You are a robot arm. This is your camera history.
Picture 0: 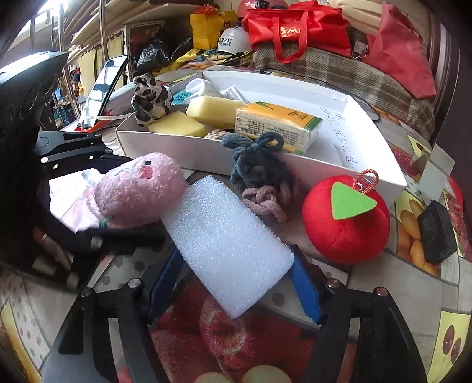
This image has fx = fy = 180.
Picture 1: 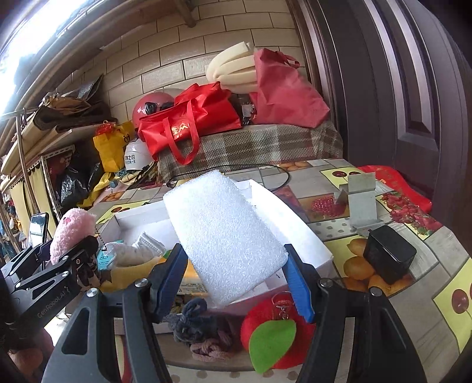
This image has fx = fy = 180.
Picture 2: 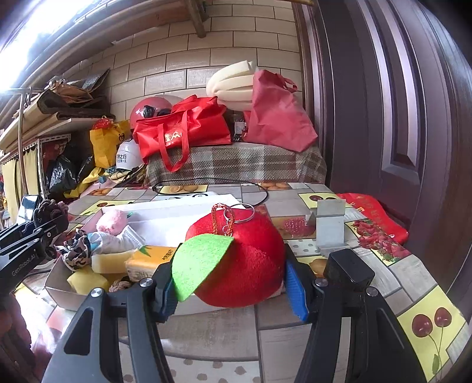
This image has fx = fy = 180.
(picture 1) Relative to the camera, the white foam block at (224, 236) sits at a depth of 0.108 m.
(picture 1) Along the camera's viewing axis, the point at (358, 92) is 0.484 m out.
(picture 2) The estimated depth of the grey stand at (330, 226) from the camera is 0.275 m.
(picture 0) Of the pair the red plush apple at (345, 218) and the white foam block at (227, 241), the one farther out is the white foam block.
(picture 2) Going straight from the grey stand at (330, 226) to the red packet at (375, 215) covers 0.410 m.
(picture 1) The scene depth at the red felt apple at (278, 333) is 0.088 m.
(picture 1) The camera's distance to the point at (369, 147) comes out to 0.567 m.
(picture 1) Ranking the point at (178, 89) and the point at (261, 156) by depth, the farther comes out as the point at (178, 89).
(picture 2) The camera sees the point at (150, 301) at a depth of 0.063 m.
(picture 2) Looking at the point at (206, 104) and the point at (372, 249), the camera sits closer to the point at (372, 249).
